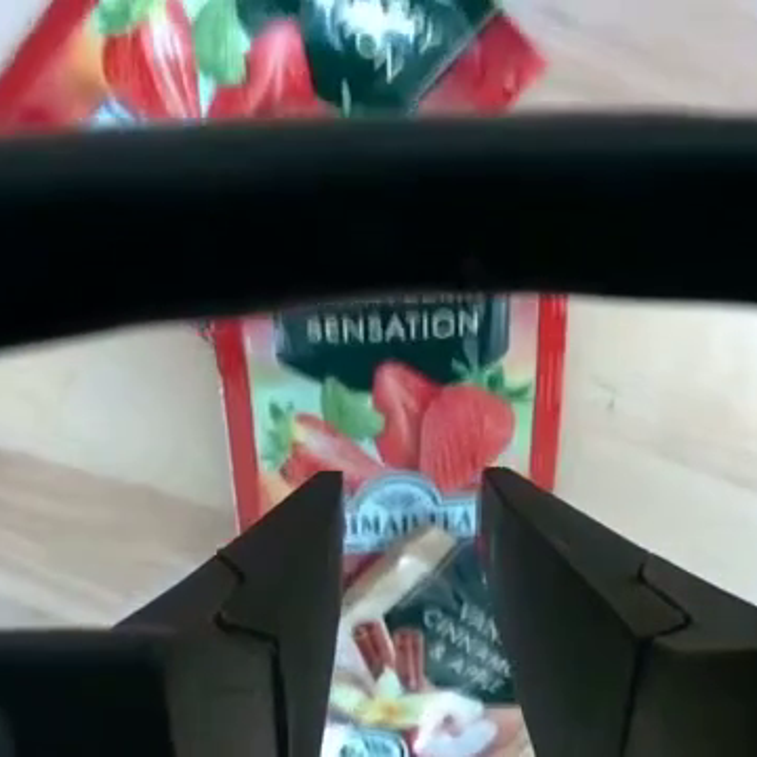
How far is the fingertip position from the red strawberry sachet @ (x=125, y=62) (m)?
0.088 meters away.
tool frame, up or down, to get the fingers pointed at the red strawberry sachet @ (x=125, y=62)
The gripper should go up.
